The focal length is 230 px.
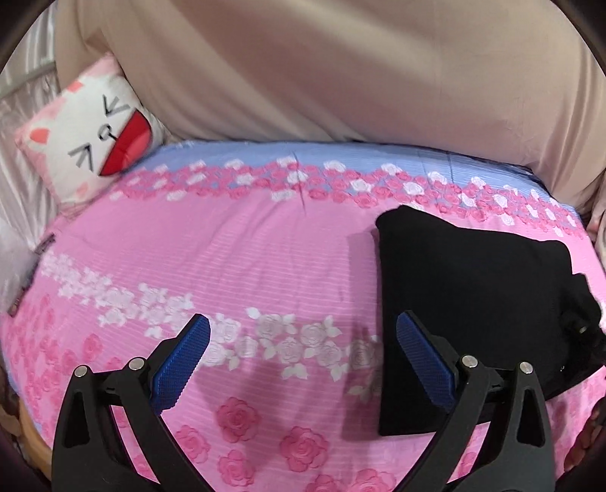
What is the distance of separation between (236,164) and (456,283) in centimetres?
42.1

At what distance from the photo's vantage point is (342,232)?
284mm

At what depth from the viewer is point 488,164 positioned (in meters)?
0.393

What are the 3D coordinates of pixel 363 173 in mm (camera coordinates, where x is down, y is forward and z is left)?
(-127, 385, -107)

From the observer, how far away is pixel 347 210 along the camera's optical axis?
312mm

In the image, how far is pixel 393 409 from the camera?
5.10 inches

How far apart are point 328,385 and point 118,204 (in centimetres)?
49.7

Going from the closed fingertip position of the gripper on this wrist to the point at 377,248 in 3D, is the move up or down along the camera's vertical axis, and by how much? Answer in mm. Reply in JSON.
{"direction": "up", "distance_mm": 31}

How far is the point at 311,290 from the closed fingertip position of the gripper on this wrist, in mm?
99

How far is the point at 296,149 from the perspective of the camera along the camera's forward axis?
0.455 m

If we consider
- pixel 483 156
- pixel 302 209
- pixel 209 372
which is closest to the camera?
pixel 209 372

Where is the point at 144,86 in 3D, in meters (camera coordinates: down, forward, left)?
(-0.396, 0.373, 0.389)

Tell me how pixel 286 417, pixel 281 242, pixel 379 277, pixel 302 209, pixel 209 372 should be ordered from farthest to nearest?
pixel 302 209
pixel 281 242
pixel 379 277
pixel 209 372
pixel 286 417

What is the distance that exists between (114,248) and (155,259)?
10.4 cm

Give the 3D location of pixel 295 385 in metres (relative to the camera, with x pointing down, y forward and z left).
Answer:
(0.113, 0.164, 0.005)

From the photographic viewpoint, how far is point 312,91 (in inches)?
13.62

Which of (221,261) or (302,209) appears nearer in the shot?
(221,261)

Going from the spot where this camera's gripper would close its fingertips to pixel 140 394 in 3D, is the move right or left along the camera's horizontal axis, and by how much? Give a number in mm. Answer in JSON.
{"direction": "left", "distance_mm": 49}

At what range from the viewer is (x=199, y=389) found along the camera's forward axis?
0.159m

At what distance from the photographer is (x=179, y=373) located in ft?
0.245

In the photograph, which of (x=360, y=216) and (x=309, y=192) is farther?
(x=309, y=192)

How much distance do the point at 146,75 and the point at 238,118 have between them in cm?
28.4

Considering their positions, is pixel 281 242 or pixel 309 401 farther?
pixel 281 242

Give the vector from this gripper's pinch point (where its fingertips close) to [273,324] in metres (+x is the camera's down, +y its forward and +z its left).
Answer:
(0.037, 0.074, 0.026)

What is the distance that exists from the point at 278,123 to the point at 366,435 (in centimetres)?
51.4

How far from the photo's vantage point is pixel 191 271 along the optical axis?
0.250 metres

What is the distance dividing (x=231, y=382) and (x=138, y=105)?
2.141 feet
